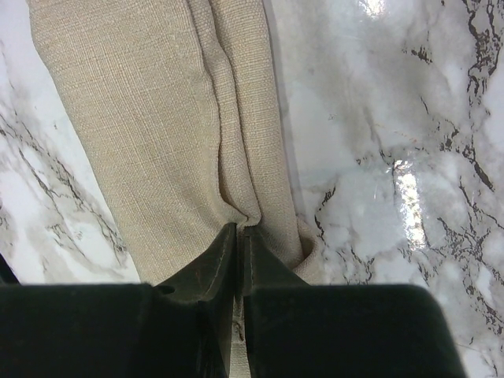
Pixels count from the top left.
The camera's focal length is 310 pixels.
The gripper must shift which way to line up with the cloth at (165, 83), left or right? Left.
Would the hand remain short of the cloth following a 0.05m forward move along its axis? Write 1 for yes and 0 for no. 0
